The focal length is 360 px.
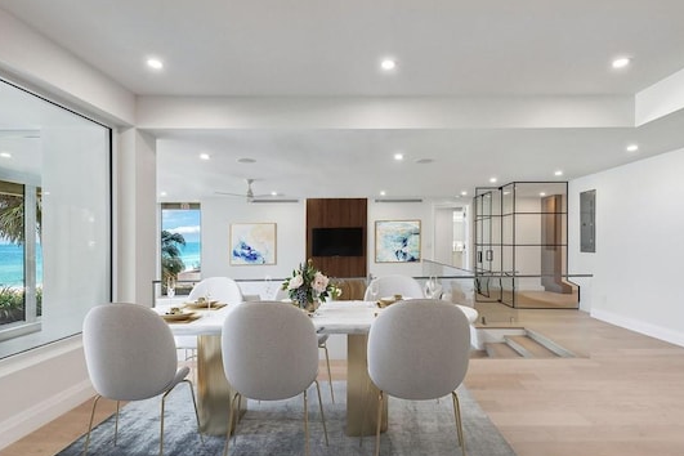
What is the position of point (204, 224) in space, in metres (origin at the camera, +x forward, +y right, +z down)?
(9.69, -3.71, -0.08)

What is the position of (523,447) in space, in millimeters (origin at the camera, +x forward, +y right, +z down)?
(2253, 1135, 1375)

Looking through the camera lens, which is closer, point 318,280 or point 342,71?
point 318,280

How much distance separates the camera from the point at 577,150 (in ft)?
14.5

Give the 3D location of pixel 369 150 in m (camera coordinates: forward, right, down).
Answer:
(4.34, 0.32, -0.93)

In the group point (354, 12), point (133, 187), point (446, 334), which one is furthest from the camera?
point (133, 187)

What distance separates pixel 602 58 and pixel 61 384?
475 centimetres

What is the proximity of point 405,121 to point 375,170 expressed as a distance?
7.38 ft

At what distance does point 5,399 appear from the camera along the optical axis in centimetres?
227

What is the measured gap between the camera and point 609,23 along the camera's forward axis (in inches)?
89.1

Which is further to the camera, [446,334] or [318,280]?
[318,280]

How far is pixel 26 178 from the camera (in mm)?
3004

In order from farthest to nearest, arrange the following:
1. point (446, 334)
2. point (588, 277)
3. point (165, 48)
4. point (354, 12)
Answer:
point (588, 277), point (165, 48), point (354, 12), point (446, 334)

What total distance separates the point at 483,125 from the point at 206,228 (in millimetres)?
8040

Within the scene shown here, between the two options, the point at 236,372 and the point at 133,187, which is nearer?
the point at 236,372

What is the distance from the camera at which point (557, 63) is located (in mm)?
2784

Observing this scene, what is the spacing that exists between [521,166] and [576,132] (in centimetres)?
189

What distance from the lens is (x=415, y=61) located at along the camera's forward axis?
108 inches

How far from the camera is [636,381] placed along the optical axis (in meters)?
3.32

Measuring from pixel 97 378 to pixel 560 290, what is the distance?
26.9 ft

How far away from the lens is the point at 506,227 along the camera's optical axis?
321 inches

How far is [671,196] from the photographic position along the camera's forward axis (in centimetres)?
462

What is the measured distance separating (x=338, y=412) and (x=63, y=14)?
3.18m
